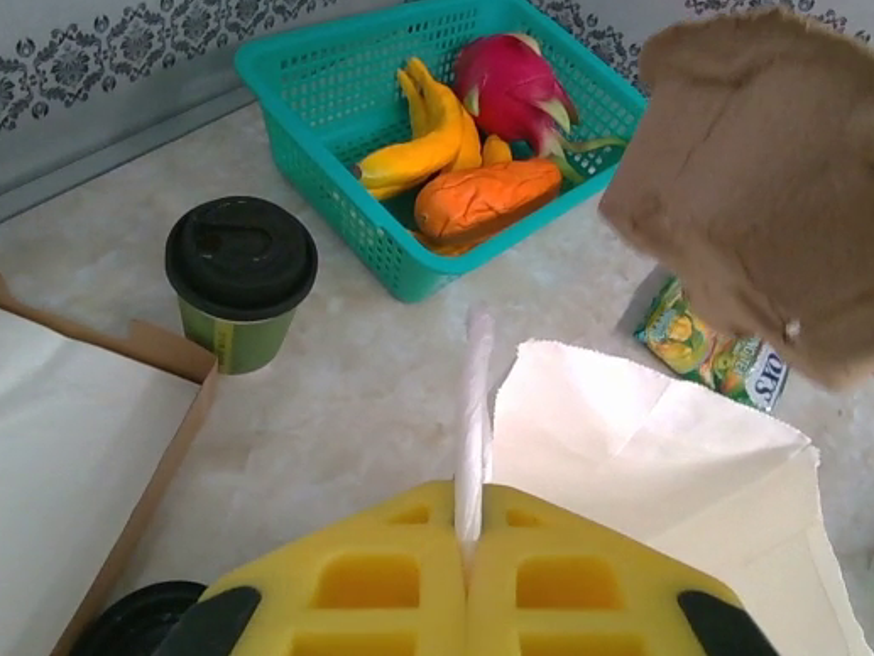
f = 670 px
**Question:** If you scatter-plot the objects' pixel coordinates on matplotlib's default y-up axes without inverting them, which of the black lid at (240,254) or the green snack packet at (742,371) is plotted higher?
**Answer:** The green snack packet.

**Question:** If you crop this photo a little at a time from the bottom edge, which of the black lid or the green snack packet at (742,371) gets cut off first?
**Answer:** The green snack packet.

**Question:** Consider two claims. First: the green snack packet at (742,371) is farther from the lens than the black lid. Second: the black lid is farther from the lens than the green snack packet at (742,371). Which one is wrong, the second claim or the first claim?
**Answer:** The second claim.

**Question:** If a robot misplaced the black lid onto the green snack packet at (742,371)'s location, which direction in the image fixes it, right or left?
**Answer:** Left.

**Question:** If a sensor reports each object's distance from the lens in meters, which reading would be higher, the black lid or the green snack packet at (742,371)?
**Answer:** The green snack packet.

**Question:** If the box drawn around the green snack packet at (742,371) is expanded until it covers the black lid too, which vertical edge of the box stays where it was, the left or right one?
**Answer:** Right.

